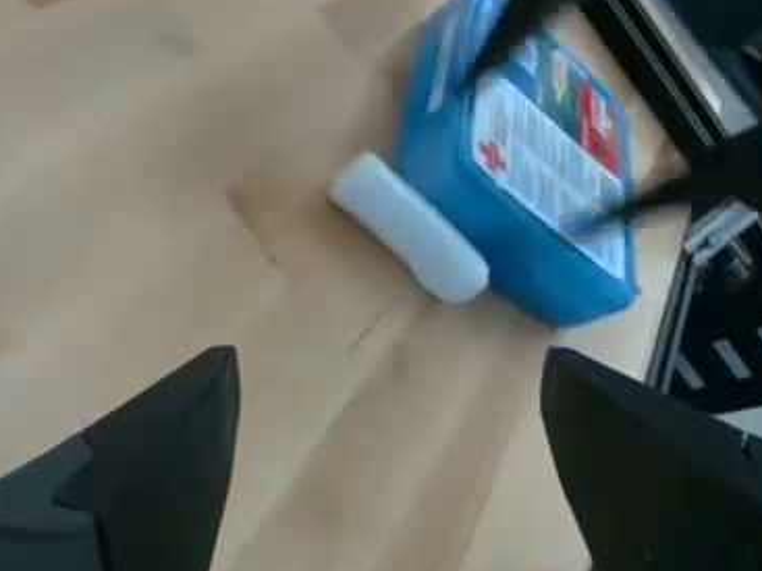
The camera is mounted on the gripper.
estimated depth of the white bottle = 11.4 inches
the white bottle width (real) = 1.0 inches
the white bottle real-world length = 3.2 inches
